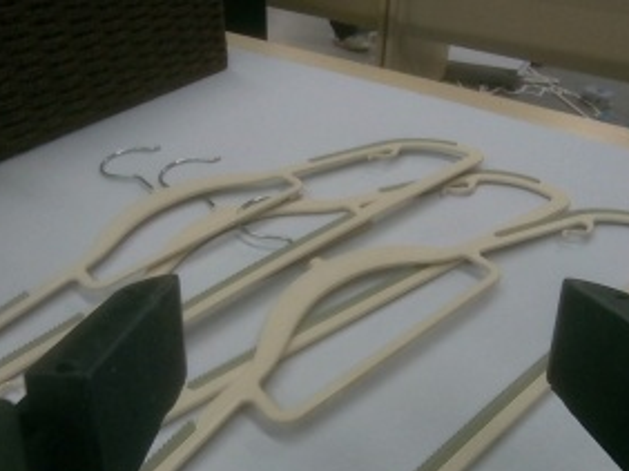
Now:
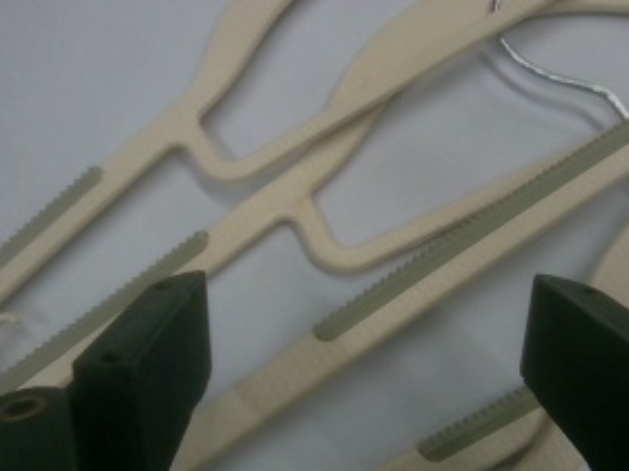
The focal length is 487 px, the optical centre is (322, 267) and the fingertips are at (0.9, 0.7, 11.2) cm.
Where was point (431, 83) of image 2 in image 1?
[211, 246]
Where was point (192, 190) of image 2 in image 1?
[78, 301]
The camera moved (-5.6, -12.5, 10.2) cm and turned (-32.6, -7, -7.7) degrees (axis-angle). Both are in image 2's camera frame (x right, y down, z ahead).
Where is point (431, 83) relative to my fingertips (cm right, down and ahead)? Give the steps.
Match in image 1: (211, 246)
Lens distortion: small
With the camera's turn undone = (211, 246) rotated by (32.6, 7, 7.7) degrees = (282, -85)
Parallax in y = -85 - 83 = -168 px
Pixels from centre = -85 - 267 = -352 px
Depth = (focal length * move down - pixels from centre * move ahead) / parallax = (487 * (-12.5) - (-352) * 10.2) / (-168) = (-6087.5 - (-3590.4)) / (-168) = -2497.1 / (-168) = 14.9 cm
Right of the camera = (x - centre x) * depth / focal length = (431 - 322) * 14.9 / 487 = 3.3 cm
Down from the camera = (y - centre y) * depth / focal length = (83 - 267) * 14.9 / 487 = -5.6 cm
From the fingertips = (right, down, depth) - fingertips = (3.3, -5.6, 14.9) - (0.9, 0.7, 11.2) = (2.4, -6.3, 3.7) cm
Between the fingers? no
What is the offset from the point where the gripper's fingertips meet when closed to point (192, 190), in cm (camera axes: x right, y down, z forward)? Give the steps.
Match in image 1: (78, 301)
Lens distortion: small
With the camera's turn undone = (78, 301) rotated by (32.6, 7, 7.7) degrees = (137, -26)
Parallax in y = -26 - 190 = -216 px
Pixels from centre = -26 - 267 = -293 px
Depth = (focal length * move down - pixels from centre * move ahead) / parallax = (487 * (-12.5) - (-293) * 10.2) / (-216) = (-6087.5 - (-2988.6)) / (-216) = -3098.9 / (-216) = 14.3 cm
Right of the camera = (x - centre x) * depth / focal length = (192 - 322) * 14.3 / 487 = -3.8 cm
Down from the camera = (y - centre y) * depth / focal length = (190 - 267) * 14.3 / 487 = -2.3 cm
From the fingertips = (right, down, depth) - fingertips = (-3.8, -2.3, 14.3) - (0.9, 0.7, 11.2) = (-4.7, -3.0, 3.1) cm
Between the fingers? no
